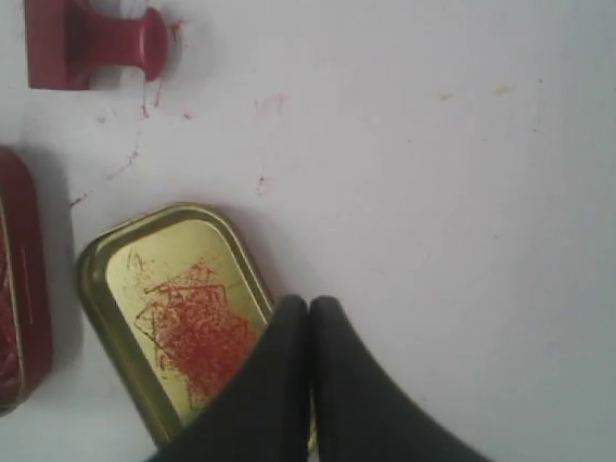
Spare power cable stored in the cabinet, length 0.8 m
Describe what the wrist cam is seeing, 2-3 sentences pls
A pale, nearly white surface with red smudges and specks on it takes up most of the view. On the left are a red block with a knobbed handle, part of a red container, and a gold-coloured shallow tray or lid with red marks inside. The dark gripper pokes in from the bottom edge.
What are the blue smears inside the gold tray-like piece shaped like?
The smears inside it are red, not blue, and form an irregular, streaky patch.
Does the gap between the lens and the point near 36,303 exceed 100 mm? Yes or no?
Yes.
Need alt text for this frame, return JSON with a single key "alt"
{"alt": "Dark gripper over a pale surface with a gold tray or lid, a red knobbed block and part of a red container at left"}
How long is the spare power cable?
The spare power cable is 0.8 m long.
